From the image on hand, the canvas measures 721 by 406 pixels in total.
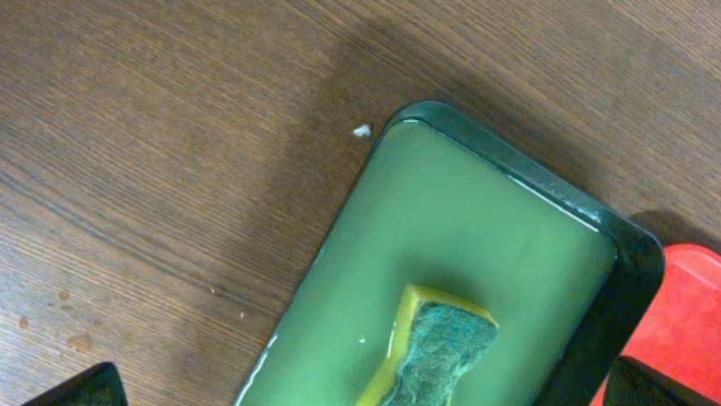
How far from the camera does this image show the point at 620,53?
12.02 inches

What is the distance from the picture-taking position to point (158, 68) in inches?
10.46

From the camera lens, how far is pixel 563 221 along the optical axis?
304mm

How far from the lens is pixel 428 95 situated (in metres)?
0.289

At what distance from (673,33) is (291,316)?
299 millimetres

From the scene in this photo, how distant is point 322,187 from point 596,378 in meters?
0.198

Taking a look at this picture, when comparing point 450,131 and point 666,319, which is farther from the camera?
point 666,319

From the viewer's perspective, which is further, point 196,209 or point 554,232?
point 554,232

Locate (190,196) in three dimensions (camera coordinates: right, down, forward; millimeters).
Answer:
(-95, -4, 275)

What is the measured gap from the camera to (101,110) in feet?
0.865

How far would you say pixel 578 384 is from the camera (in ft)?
0.956

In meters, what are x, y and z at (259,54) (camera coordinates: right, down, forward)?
(-0.056, -0.082, 0.273)

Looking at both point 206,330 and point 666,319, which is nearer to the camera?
point 206,330

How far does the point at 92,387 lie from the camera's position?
85 mm

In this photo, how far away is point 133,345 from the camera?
27.8cm

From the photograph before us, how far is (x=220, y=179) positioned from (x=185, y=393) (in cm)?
12.8

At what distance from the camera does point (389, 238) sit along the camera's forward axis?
0.290m

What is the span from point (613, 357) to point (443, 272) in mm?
110

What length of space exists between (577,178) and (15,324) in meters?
0.340

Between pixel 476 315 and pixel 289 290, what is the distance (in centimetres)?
11.1

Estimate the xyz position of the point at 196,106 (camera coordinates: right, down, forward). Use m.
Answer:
(-0.090, -0.053, 0.270)
